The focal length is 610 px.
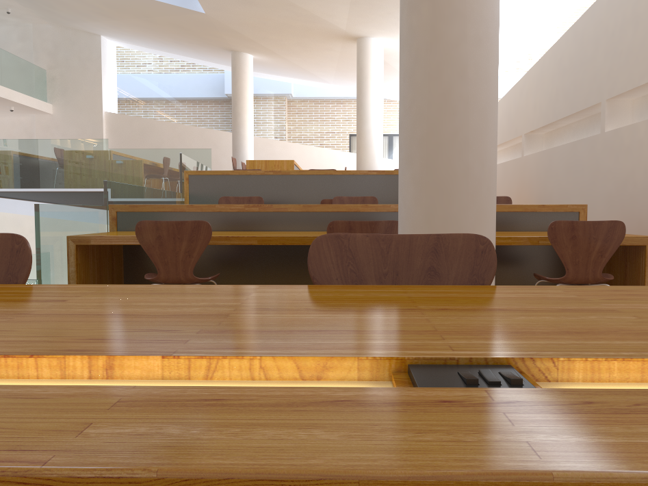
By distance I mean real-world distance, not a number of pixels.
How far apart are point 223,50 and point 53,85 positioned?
4.43 metres

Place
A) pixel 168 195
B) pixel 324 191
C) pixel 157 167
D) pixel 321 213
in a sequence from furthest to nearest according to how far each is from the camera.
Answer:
pixel 157 167, pixel 324 191, pixel 168 195, pixel 321 213

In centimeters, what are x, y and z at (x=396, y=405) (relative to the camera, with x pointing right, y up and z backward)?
(5, -11, -40)

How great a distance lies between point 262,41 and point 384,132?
4.29 meters

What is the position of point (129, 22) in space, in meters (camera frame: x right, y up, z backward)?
(-3.65, 4.13, -11.47)

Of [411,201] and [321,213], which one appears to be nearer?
[411,201]

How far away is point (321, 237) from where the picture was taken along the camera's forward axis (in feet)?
4.14

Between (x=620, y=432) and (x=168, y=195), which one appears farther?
(x=168, y=195)

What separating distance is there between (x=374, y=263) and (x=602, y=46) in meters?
4.65

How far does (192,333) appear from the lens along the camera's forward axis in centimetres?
63

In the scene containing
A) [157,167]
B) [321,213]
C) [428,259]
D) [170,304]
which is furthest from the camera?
[157,167]

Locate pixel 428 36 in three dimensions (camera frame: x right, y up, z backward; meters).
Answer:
(0.43, 0.85, -2.50)

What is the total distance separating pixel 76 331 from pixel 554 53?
6.40 m

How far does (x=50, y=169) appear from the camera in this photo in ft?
31.2

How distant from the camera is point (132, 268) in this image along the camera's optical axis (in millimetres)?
4058

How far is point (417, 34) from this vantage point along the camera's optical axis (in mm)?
2533

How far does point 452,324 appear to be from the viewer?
2.25ft

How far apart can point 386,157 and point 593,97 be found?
29.2 feet

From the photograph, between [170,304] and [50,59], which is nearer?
[170,304]

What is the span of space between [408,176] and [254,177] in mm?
4453

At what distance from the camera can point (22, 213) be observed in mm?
9564

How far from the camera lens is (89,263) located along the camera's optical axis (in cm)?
350

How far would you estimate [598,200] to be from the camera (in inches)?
200
